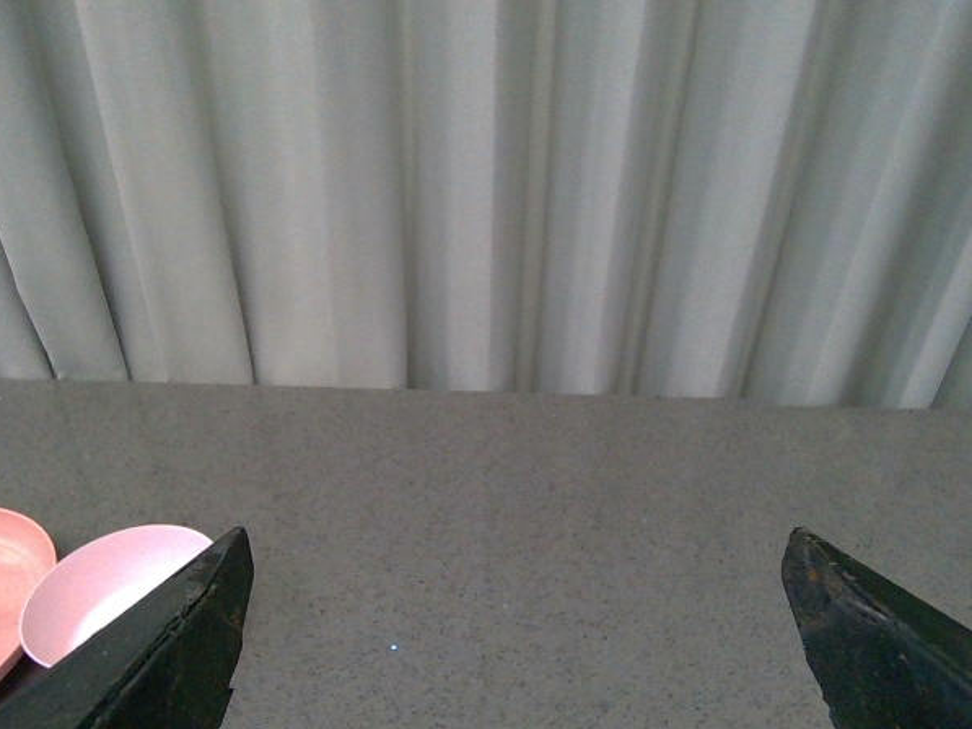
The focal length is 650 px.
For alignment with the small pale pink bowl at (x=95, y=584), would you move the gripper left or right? left
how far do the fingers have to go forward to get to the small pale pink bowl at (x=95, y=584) approximately 0.242m
